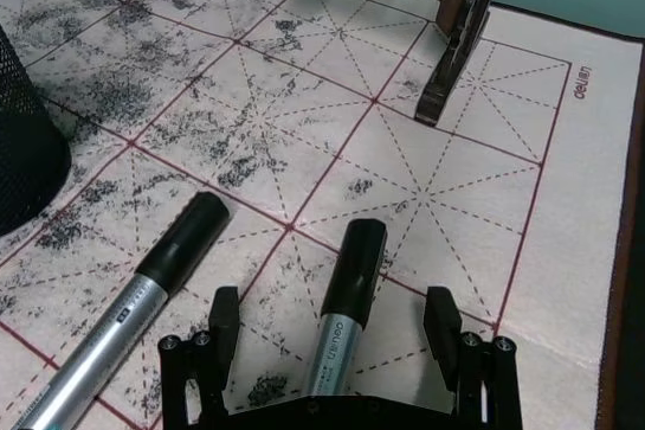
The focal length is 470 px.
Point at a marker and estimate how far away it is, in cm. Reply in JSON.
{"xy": [169, 263], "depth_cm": 19.1}
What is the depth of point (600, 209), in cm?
22.9
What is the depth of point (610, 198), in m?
0.23
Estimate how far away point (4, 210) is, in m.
0.21
